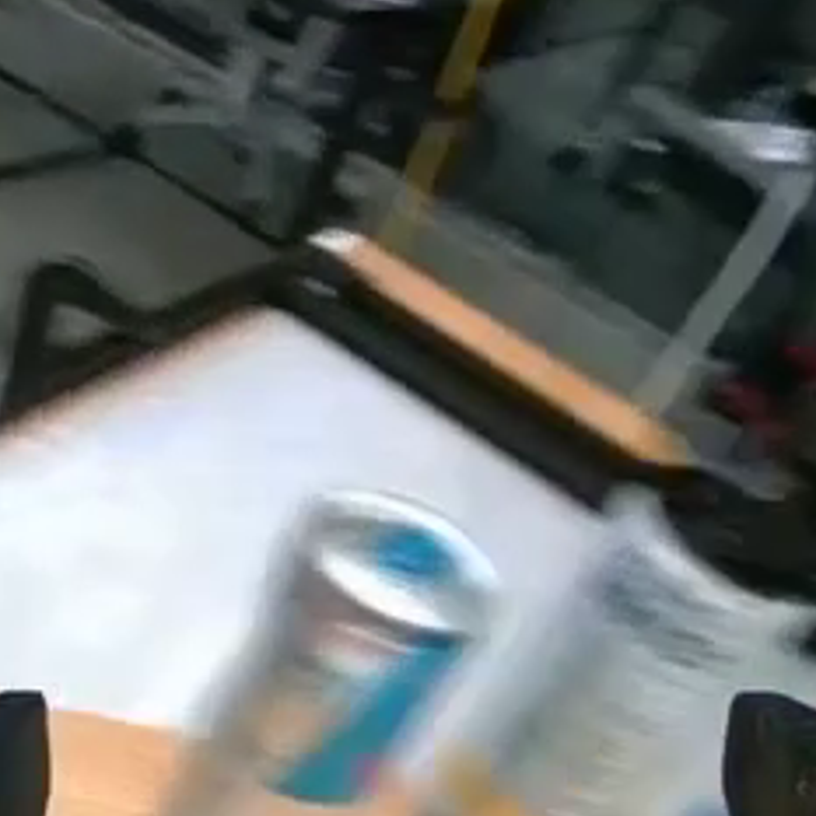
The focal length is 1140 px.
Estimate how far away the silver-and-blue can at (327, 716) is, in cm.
29.5
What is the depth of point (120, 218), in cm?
278.0
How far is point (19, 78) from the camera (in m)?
3.201
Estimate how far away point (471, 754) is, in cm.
37.0
